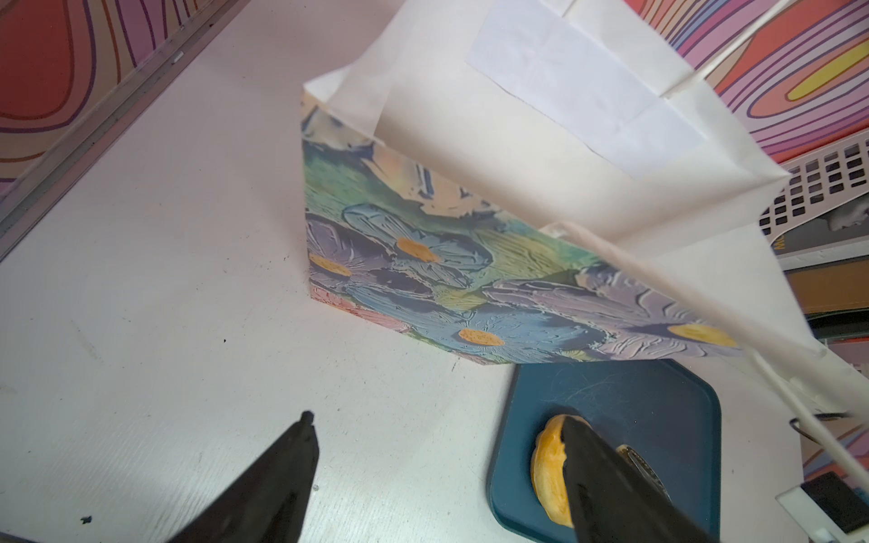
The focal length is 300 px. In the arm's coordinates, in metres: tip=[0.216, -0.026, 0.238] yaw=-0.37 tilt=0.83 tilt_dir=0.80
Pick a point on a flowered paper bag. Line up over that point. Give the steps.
Flowered paper bag: pixel (423, 264)
Spot straight below the gripper: (344, 387)
Error right in the image ≈ 0.003 m
Error up in the image ≈ 0.060 m
Image right, in the arm's axes = (cos(yaw), sin(yaw)) = (cos(-0.37), sin(-0.37)) = (0.932, -0.362)
Image up, in the arm's axes = (-sin(yaw), cos(yaw)) = (0.362, 0.932)
Move = error right × image right + error up × image up = 0.003 × (0.932, -0.362) + 0.060 × (0.362, 0.932) = (0.025, 0.055) m
Goal = tip + move = (0.216, -0.026) + (0.025, 0.055) = (0.241, 0.029) m
Distance to move = √(0.025² + 0.055²) = 0.060 m
Lined up before the move (within 0.02 m)? 0.060 ≥ 0.02, so no
